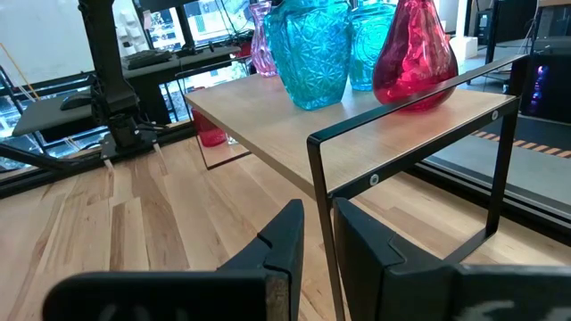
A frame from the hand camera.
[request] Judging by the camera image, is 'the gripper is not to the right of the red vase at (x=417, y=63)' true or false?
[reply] True
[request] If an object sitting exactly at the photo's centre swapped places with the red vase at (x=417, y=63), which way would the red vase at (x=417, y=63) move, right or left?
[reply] Left
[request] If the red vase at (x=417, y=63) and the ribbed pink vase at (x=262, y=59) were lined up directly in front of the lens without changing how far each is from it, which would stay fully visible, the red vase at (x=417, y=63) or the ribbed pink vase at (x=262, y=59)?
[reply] The red vase
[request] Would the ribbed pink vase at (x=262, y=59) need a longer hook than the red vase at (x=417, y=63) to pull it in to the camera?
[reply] Yes
